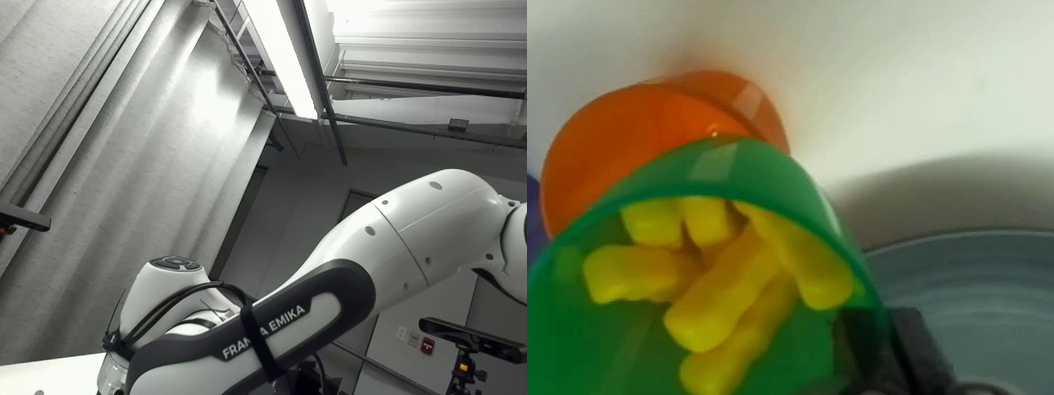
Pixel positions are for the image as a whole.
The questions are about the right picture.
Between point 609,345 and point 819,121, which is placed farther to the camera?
point 819,121

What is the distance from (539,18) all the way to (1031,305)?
0.721ft

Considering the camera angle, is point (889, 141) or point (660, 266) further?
point (889, 141)

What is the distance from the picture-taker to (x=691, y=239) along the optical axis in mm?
199

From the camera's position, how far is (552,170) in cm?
25.0

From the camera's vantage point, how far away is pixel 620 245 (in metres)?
0.19

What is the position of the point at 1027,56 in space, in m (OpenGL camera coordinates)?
(0.082, 0.049, -0.300)

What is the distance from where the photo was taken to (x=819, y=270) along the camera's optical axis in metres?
0.18

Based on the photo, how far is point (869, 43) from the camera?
0.998 ft

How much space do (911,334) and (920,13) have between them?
172 millimetres

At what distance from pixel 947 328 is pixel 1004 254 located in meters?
0.04

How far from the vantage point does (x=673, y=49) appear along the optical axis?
31.3 centimetres

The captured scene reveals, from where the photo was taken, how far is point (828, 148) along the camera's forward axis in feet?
1.05

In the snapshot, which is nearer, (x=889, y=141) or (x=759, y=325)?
(x=759, y=325)

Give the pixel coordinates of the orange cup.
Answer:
[640,123]

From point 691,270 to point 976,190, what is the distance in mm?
157

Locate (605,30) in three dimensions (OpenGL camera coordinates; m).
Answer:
(-0.070, 0.063, -0.313)

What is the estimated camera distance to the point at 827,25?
0.30 meters
